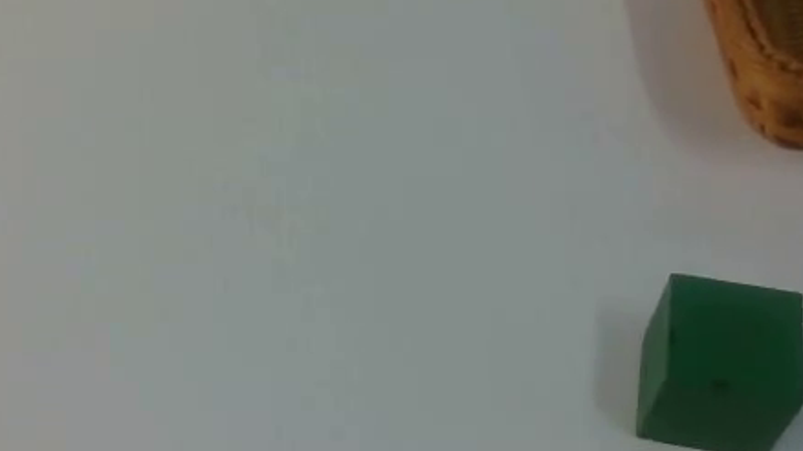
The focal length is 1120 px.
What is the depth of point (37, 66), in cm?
56.4
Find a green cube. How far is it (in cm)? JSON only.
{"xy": [723, 371], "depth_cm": 41.0}
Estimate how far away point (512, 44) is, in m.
0.577
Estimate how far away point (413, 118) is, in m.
0.547
